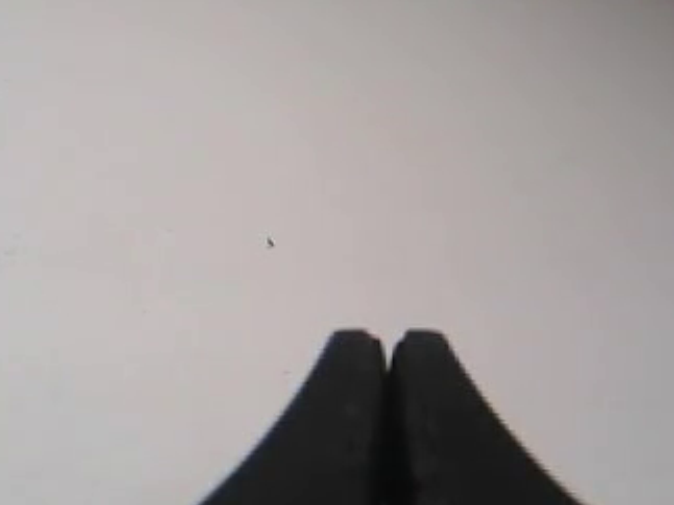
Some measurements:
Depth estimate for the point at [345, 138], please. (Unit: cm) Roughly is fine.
The camera is 50 centimetres from the point at [345, 138].
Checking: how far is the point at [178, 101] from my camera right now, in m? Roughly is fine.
0.53 metres, roughly.
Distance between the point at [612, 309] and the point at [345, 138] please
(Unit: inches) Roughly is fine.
The distance is about 6 inches.
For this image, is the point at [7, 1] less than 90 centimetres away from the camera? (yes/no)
Yes.
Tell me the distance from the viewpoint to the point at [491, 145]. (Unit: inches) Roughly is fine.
It's 20 inches away.
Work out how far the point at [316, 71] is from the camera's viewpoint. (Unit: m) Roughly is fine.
0.55 metres from the camera.
